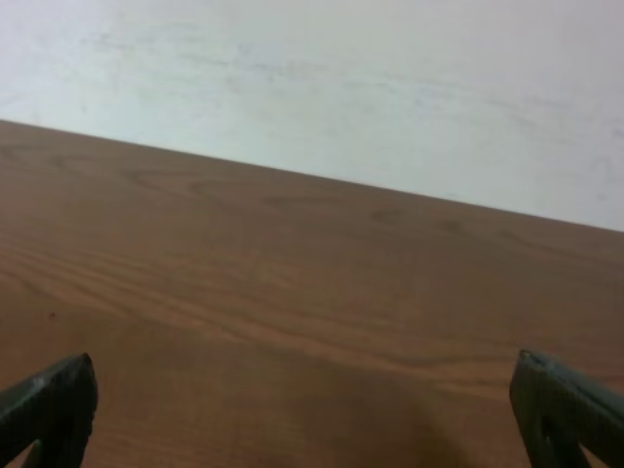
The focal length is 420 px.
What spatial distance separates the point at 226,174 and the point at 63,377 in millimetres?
528

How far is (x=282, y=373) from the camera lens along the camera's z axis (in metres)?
0.309

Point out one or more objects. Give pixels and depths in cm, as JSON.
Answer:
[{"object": "pale wall", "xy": [343, 78], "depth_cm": 55.9}]

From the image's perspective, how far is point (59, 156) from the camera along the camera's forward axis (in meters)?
0.579

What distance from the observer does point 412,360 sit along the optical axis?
337 millimetres

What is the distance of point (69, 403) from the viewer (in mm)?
85

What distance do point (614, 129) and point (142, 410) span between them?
0.611m

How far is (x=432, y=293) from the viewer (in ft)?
1.372

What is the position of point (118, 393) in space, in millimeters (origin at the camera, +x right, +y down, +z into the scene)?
(-129, 106, 277)

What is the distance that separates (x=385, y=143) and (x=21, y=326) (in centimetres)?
47.0

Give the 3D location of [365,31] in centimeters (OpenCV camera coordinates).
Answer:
(6.7, -25.4, 52.9)

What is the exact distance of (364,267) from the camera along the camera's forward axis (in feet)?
1.447

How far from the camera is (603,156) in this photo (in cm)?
55.4

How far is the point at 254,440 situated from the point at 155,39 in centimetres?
53.6

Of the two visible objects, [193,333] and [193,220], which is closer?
[193,333]

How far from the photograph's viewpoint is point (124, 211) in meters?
0.475

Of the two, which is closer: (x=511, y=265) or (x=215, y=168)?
(x=511, y=265)

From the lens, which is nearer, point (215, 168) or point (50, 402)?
point (50, 402)
